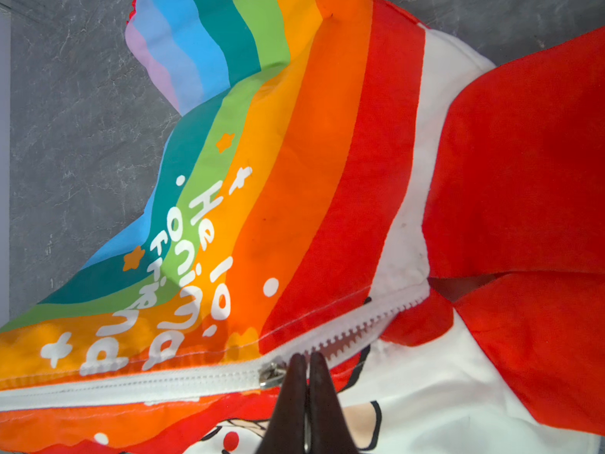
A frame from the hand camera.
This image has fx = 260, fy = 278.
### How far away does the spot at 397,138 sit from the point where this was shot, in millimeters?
Looks like 144 millimeters.

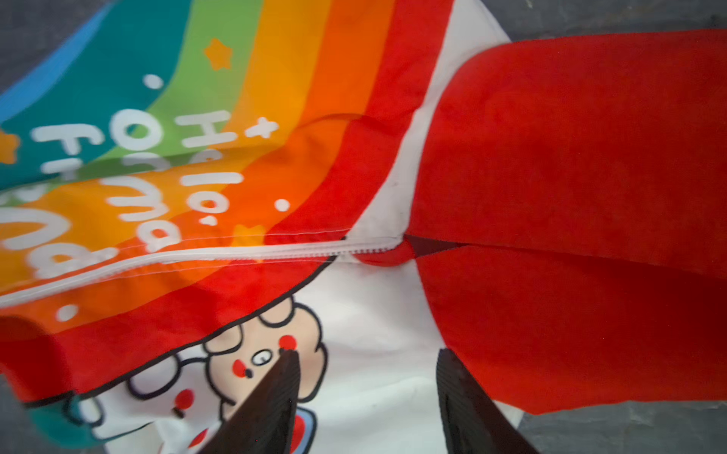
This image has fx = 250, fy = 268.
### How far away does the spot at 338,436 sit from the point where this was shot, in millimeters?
Looks like 148 millimeters.

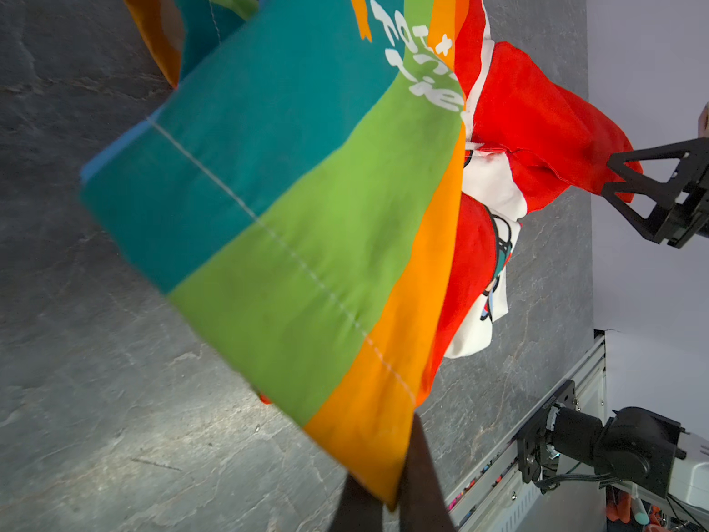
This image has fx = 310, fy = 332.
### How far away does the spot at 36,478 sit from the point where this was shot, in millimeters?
Looks like 146 millimeters.

